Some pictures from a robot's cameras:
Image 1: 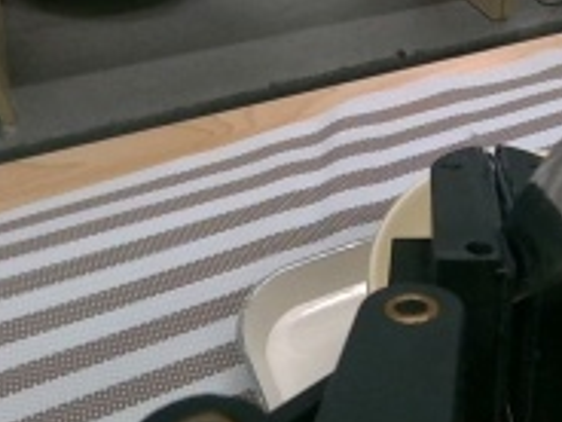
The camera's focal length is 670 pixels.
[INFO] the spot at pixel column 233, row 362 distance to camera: 26.1 centimetres.
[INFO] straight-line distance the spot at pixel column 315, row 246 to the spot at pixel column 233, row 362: 6.4 centimetres.
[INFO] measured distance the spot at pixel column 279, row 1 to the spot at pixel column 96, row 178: 148.7 centimetres.
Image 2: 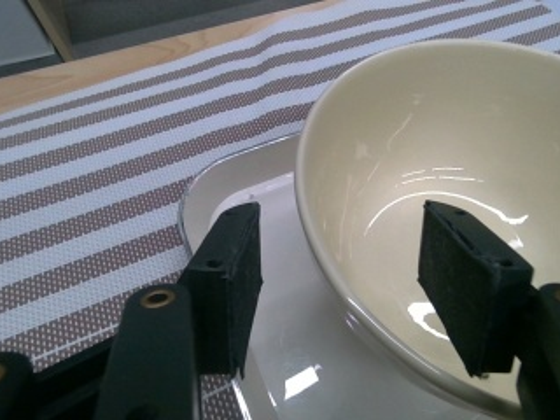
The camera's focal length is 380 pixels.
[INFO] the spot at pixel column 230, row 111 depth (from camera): 21.0 centimetres.
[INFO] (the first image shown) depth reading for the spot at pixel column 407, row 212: 21.9 centimetres.
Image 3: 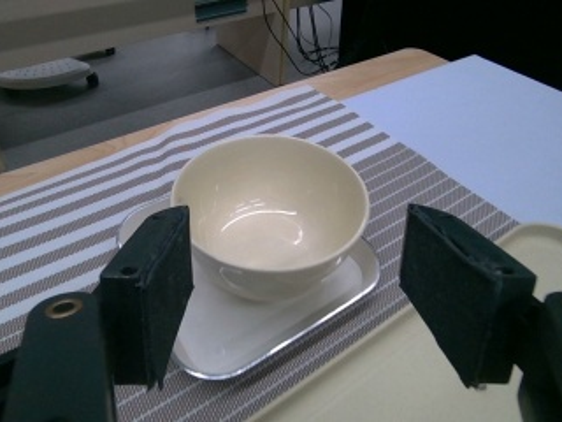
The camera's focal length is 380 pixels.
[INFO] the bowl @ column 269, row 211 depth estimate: 29.8 centimetres.
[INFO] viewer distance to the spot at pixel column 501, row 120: 44.1 centimetres.
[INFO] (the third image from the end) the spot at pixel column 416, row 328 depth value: 6.8 centimetres.
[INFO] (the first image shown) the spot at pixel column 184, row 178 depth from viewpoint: 34.5 centimetres.
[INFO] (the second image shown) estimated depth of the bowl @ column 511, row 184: 14.0 centimetres.
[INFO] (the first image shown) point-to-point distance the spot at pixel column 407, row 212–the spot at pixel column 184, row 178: 15.5 centimetres.
